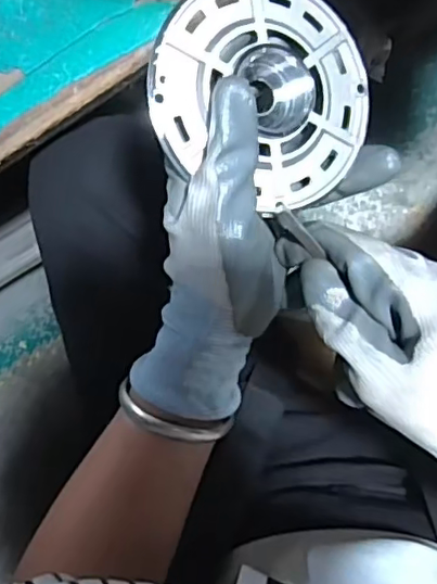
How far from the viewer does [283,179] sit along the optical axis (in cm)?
29.3

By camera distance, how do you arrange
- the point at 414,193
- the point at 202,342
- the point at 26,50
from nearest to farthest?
the point at 202,342, the point at 26,50, the point at 414,193

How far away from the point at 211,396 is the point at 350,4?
2.397 ft

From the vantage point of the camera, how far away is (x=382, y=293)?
267mm

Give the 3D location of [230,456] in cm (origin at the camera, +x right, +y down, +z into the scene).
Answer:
(0.8, 11.1, 45.6)

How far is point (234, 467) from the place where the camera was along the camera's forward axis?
0.451 meters

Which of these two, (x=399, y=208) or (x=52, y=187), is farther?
(x=399, y=208)

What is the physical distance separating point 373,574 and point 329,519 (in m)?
0.086

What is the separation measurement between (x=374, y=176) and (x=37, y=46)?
10.46 inches

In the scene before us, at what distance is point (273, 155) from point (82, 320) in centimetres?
28.3

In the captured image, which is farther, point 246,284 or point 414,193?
point 414,193

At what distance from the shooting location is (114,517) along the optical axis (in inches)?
12.66

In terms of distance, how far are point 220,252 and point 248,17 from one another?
0.111 metres

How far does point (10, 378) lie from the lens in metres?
1.184

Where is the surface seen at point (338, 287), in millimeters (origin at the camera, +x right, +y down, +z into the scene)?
(53, -3, 286)

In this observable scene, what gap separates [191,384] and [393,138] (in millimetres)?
934

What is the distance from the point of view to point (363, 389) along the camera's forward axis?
271 mm

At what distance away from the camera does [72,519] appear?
326mm

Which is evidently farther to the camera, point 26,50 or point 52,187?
point 52,187

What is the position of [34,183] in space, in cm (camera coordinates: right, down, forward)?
(-14.8, -8.7, 49.6)

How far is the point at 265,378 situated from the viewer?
1.635ft

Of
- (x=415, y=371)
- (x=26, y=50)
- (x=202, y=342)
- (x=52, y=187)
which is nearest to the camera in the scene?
(x=415, y=371)

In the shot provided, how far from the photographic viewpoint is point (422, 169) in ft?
3.585
